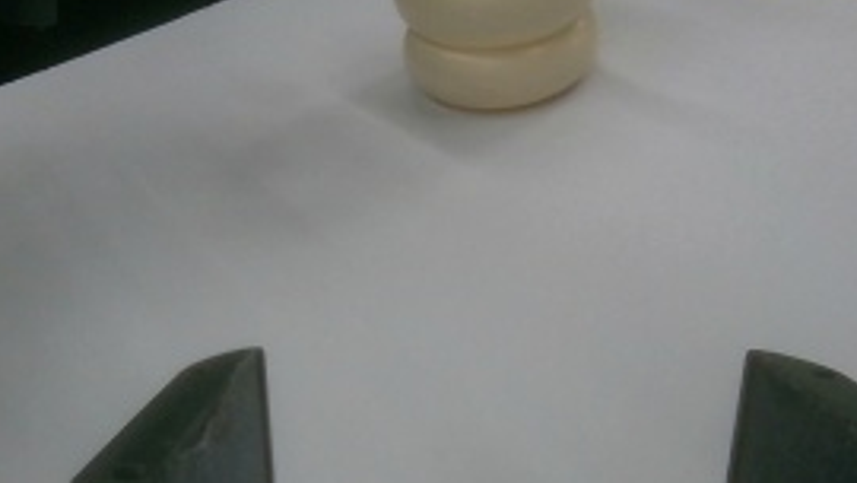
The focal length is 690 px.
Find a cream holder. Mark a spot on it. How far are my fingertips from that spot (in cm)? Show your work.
Where the fingertips would meet: pixel (491, 383), depth ≈ 11.2 cm
Cream holder: pixel (499, 39), depth ≈ 32.0 cm
Forward = object depth - fingertip depth = 32.0 - 11.2 = 20.8 cm
Right of the fingertips ≈ 2.1 cm
Down from the fingertips ≈ -14.8 cm
Total distance = sqrt(forward^2 + right^2 + down^2) = sqrt(20.8^2 + 2.1^2 + (-14.8)^2) = 25.6 cm
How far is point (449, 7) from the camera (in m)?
0.32
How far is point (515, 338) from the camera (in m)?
0.25
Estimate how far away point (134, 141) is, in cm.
38.2
